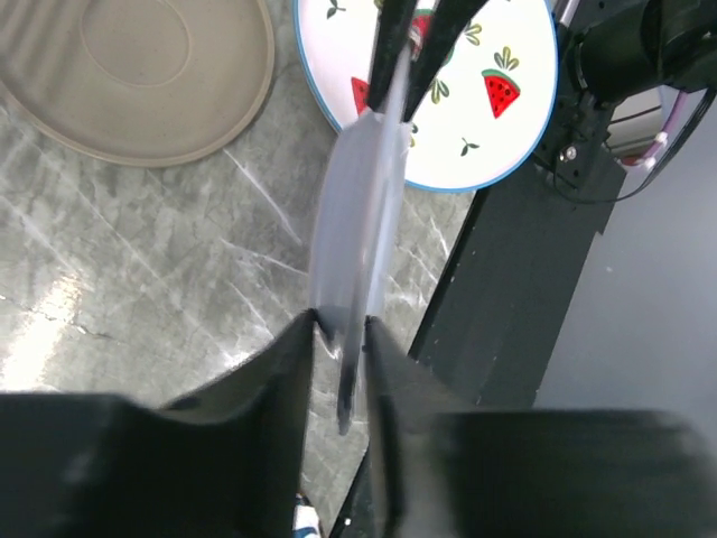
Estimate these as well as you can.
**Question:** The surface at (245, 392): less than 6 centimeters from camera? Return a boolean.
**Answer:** false

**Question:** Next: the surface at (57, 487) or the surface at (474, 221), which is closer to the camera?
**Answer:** surface at (57, 487)

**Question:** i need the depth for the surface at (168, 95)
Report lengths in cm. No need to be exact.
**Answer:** 24

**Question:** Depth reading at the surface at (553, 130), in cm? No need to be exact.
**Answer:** 35

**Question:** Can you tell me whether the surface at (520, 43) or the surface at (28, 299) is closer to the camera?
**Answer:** surface at (28, 299)

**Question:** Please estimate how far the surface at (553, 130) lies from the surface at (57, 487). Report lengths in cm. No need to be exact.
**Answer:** 38

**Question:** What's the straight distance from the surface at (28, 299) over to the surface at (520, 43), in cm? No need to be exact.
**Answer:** 36

